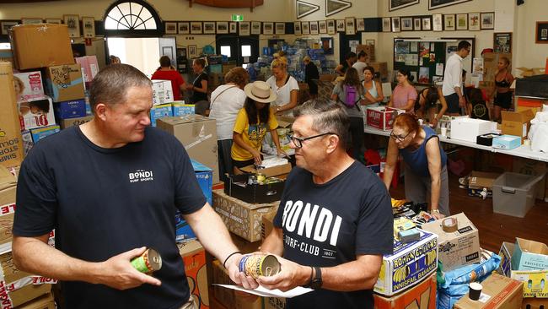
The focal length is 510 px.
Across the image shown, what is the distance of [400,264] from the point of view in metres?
2.63

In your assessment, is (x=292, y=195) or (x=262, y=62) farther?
(x=262, y=62)

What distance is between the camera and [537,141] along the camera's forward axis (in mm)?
5234

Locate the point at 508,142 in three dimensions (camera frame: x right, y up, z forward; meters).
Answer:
(2.49, 0.13, 5.35)

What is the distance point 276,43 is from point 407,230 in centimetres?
1143

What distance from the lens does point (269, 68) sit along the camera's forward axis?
12453 millimetres

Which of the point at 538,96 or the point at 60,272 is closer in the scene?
the point at 60,272

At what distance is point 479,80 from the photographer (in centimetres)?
923

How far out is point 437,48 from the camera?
1023cm

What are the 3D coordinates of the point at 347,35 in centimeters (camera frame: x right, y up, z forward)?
(179, 289, 1224)

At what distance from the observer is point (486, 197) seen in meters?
6.34

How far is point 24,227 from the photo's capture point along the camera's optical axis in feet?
5.50

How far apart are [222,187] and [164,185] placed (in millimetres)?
2404

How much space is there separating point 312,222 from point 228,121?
3.18 m

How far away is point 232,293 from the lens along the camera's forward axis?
389 cm

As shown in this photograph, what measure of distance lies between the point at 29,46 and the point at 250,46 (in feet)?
29.9

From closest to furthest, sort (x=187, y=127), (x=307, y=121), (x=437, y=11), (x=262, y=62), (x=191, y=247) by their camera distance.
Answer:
(x=307, y=121) → (x=191, y=247) → (x=187, y=127) → (x=437, y=11) → (x=262, y=62)

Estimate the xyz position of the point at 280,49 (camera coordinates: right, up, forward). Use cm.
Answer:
(17, 279, 1342)

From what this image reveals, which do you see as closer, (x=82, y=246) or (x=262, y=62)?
(x=82, y=246)

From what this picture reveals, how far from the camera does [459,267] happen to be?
127 inches

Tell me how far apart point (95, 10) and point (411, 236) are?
32.0 feet

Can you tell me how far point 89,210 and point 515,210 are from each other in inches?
205

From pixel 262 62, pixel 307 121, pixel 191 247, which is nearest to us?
pixel 307 121
